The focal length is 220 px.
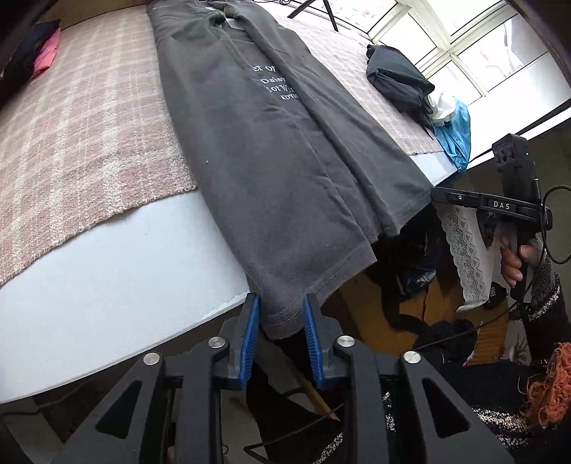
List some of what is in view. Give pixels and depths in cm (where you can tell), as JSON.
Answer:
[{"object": "dark grey T-shirt", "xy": [257, 150], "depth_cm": 16.1}, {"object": "blue cloth", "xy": [457, 132]}, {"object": "pink plaid blanket", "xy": [89, 118]}]

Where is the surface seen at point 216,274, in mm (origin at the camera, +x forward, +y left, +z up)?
(130, 40, -21)

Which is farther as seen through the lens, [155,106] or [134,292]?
[155,106]

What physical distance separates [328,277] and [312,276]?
14mm

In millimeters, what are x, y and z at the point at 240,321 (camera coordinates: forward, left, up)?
(93, 18, -36)

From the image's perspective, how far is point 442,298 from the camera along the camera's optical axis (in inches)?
38.69

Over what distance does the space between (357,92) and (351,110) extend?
0.100 metres

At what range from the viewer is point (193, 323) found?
11.6cm

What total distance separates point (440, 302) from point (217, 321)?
4.212 feet

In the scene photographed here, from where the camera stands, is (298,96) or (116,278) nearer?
(116,278)

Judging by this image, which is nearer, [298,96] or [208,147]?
[208,147]

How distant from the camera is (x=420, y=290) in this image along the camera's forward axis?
825mm

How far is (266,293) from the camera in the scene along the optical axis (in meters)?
0.131

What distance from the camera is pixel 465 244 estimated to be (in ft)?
2.681

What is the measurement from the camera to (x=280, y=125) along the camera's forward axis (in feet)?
0.586

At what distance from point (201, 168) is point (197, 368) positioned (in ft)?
0.403

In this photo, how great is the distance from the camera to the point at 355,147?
220 millimetres

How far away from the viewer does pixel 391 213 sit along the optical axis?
0.660ft
